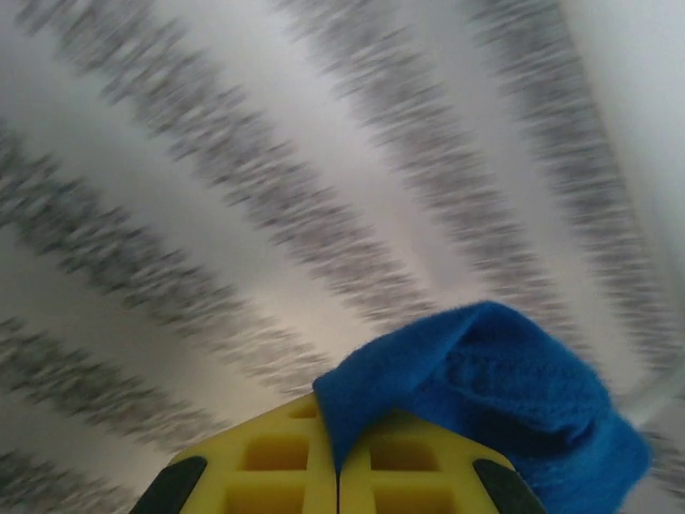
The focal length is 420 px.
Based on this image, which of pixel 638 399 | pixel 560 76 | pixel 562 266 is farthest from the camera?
pixel 638 399

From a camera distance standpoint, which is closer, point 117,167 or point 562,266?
point 117,167

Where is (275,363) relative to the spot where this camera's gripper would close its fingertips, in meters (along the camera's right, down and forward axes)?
(-0.068, 0.081, 0.379)

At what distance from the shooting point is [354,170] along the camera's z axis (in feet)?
1.305

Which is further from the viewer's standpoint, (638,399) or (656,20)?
(638,399)

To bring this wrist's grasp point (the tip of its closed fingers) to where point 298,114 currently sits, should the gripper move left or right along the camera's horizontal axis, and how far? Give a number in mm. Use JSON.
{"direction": "left", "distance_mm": 32}

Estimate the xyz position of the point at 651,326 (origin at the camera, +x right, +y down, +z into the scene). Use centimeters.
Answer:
(53.1, 11.0, 70.0)

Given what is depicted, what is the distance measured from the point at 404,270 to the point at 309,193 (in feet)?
0.490

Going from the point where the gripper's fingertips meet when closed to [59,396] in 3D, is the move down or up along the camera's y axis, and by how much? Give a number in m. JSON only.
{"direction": "down", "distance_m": 0.097}

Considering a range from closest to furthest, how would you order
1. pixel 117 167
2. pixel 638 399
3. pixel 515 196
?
pixel 117 167
pixel 515 196
pixel 638 399

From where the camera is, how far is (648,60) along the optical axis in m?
0.425

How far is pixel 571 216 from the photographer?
527 millimetres

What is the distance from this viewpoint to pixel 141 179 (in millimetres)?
337

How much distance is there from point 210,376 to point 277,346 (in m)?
0.078

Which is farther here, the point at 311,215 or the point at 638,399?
the point at 638,399

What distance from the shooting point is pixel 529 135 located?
1.470ft

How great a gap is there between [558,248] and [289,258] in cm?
35.9

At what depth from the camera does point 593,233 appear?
55.5 centimetres

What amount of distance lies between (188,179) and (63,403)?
10.12 inches

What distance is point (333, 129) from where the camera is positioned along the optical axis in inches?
14.65

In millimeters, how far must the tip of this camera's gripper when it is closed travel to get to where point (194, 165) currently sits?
300

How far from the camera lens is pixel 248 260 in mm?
404

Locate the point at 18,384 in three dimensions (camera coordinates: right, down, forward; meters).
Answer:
(-0.290, 0.114, 0.381)

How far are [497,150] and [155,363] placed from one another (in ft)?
1.361

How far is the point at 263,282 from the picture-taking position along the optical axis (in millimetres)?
420

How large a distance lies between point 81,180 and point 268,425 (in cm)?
32.2

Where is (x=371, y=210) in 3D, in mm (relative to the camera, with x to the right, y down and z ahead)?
(37, -50, 425)
